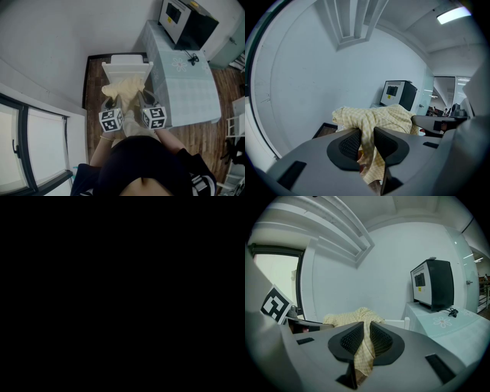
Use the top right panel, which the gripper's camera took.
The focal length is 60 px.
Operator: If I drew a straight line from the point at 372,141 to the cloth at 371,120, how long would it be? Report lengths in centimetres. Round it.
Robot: That's roughly 4 cm.
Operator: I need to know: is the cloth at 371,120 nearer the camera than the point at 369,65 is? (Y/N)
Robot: Y
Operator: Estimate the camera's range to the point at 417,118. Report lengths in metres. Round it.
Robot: Looks like 0.13 m.
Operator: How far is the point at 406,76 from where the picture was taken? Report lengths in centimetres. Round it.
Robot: About 123 cm from the camera.
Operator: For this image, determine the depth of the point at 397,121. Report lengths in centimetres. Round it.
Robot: That's 13 cm.
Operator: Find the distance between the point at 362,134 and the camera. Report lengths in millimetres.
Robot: Approximately 90 mm.
